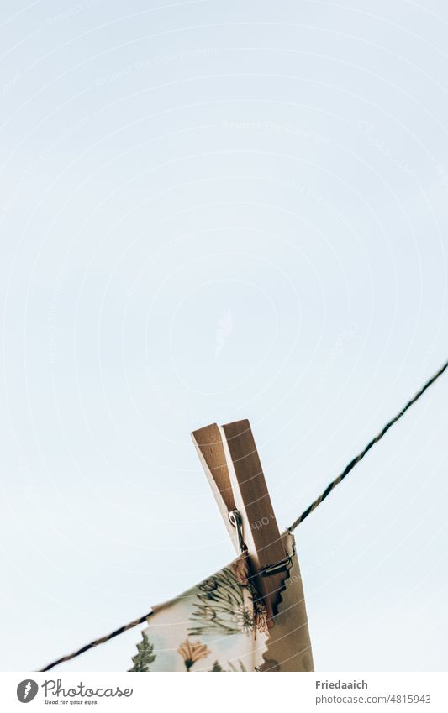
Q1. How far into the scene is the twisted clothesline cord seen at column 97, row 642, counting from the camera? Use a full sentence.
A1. The distance between the camera and the twisted clothesline cord seen at column 97, row 642 comes out to 31.9 centimetres.

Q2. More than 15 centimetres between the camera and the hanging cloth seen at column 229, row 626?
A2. Yes

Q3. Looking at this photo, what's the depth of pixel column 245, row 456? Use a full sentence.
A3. The photo places pixel column 245, row 456 at a depth of 34.1 centimetres.

